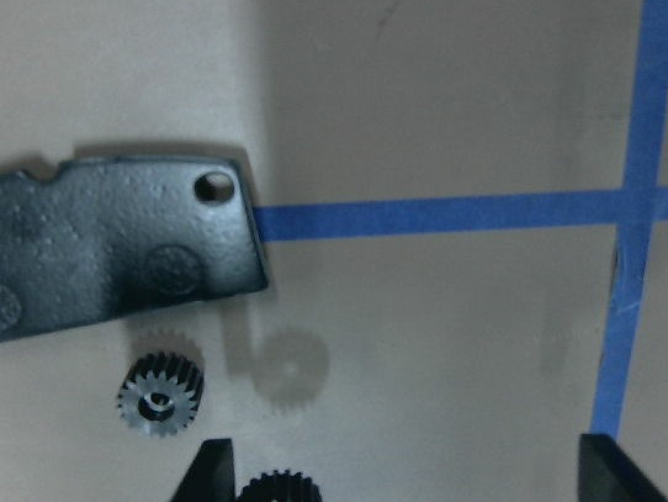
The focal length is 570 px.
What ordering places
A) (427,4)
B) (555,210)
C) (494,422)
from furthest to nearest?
(494,422) → (555,210) → (427,4)

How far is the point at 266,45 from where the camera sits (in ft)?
0.448

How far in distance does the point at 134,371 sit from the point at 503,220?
10.9 cm

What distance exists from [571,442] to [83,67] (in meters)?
0.179

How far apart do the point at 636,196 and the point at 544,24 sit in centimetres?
5.5

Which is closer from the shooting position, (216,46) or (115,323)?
(216,46)

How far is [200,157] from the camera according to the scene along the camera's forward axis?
14.4 cm

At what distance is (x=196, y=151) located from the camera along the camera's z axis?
144 mm

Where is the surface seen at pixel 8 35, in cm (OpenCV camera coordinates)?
(-7.4, -4.9, 13.2)

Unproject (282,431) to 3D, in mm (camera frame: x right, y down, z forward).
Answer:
(-15, 55, 175)

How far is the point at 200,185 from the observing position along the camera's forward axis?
14.0 centimetres

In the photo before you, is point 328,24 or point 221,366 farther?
point 221,366

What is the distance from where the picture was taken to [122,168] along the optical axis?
13.6 centimetres

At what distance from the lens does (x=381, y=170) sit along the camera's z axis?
149 millimetres

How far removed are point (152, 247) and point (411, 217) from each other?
67 mm

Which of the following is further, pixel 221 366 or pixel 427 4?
pixel 221 366

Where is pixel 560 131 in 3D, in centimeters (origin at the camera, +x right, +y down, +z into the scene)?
(6.0, -3.2, 14.8)

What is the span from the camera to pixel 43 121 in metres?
0.140

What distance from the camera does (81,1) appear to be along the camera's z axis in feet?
0.430

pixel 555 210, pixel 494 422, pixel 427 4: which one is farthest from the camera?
pixel 494 422

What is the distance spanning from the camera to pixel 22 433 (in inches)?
6.66

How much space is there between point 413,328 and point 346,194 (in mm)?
45

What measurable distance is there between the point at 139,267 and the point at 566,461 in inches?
5.82
